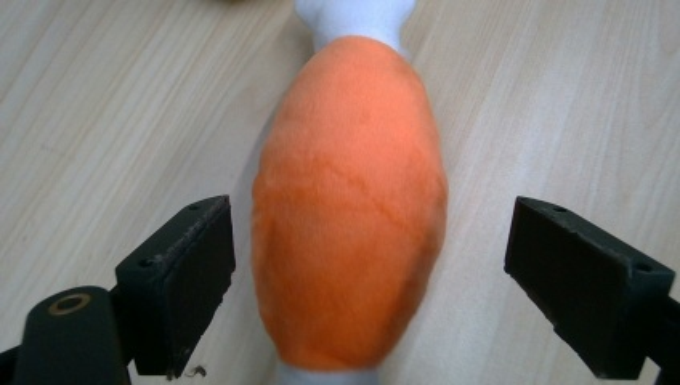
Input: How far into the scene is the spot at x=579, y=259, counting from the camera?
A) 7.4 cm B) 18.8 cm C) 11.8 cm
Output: A
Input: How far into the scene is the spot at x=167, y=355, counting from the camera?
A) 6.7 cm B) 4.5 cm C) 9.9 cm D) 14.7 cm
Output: A
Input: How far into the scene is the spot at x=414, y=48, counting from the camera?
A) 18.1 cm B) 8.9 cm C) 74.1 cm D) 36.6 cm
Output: A
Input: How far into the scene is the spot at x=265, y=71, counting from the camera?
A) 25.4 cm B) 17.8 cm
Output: B
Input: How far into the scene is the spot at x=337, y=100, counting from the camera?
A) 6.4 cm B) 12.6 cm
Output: B
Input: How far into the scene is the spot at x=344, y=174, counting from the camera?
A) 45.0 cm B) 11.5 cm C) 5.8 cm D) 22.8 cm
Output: B
